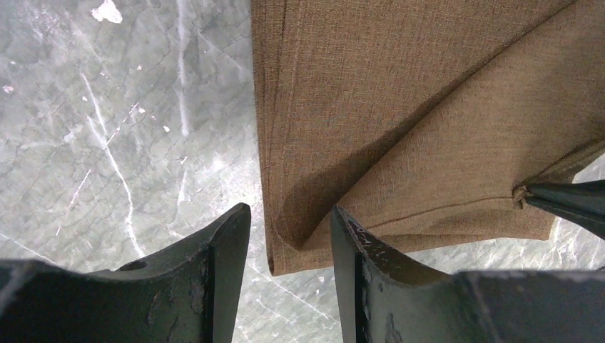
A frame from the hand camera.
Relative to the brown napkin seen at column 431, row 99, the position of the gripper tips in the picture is lower.
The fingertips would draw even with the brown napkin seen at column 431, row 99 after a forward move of 8.6cm.
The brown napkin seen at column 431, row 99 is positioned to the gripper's right.
